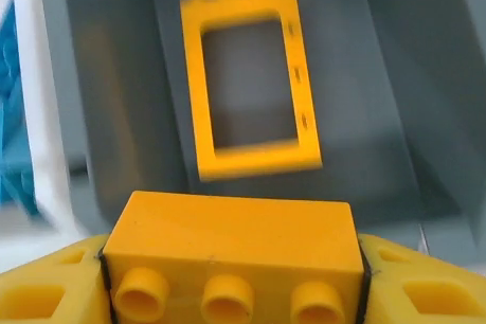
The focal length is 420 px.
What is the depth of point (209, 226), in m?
0.08
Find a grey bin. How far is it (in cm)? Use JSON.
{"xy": [425, 103], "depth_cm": 18.7}
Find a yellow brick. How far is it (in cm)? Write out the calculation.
Position in the image: (217, 276)
Endpoints: (110, 274), (361, 274)
Size in pixels = 361 - 110 = 251 px
True size ≈ 4.4 cm
Depth = focal length × true size / size in pixels = 420 × 4.4 / 251 = 7.4 cm
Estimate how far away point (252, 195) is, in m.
0.24
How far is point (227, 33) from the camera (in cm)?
25.3
